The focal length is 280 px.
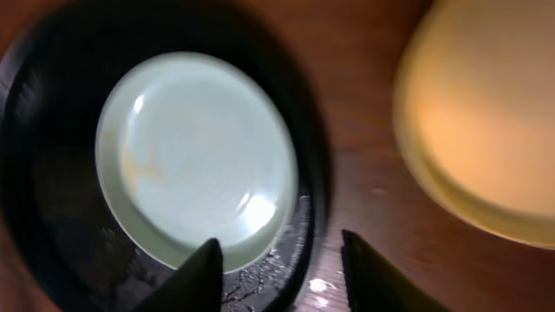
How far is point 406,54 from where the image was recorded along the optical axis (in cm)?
18.7

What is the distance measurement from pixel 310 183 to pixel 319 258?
66mm

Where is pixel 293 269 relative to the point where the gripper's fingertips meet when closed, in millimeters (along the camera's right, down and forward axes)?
(16, 63, 144)

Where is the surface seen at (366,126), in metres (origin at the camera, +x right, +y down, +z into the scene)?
(0.066, -0.020, 0.204)

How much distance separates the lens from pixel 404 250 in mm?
214

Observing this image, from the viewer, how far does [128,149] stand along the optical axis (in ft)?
0.862

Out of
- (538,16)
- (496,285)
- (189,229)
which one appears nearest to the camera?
(538,16)

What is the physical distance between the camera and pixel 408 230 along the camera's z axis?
21.1cm

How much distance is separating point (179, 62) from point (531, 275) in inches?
11.95

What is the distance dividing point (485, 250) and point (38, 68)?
0.419 metres

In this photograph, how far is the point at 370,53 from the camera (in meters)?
0.193

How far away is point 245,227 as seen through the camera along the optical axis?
0.244m

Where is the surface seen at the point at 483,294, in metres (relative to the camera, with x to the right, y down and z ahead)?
(0.153, 0.103, 0.205)

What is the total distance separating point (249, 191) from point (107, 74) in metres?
0.168

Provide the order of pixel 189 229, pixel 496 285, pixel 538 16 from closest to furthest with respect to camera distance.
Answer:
pixel 538 16 → pixel 496 285 → pixel 189 229

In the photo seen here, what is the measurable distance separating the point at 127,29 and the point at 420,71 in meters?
0.235

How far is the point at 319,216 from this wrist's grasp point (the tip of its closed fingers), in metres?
0.134

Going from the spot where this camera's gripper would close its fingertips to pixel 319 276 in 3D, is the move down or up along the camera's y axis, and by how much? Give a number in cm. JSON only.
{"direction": "down", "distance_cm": 6.9}

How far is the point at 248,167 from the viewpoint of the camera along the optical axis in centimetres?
23.2

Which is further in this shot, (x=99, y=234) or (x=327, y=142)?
(x=99, y=234)

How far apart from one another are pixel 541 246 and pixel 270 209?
18.1 centimetres

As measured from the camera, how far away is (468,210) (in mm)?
189

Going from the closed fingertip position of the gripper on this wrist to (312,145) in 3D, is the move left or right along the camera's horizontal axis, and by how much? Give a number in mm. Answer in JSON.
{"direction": "right", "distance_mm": 29}

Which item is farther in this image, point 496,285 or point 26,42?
point 26,42

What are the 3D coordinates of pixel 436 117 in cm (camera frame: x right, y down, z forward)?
(10.9, -2.5, 18.8)

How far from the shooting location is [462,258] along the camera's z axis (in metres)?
0.204

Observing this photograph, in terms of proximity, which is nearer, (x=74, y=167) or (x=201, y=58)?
(x=201, y=58)
